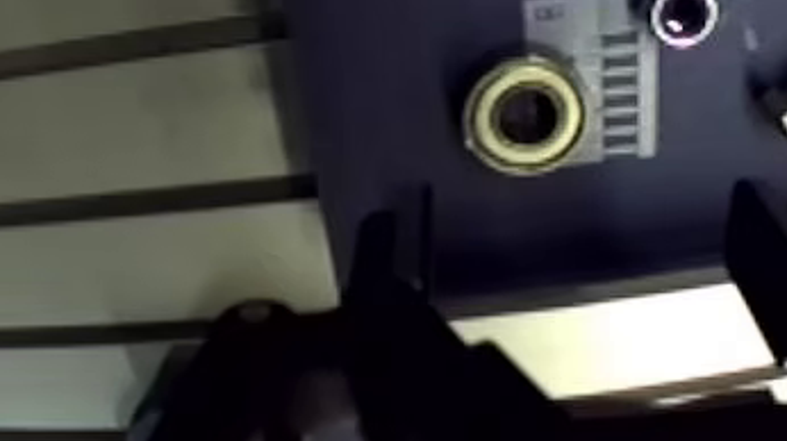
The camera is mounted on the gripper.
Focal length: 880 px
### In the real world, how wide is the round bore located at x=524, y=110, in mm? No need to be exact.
around 31 mm

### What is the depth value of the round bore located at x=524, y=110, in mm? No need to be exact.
around 236 mm

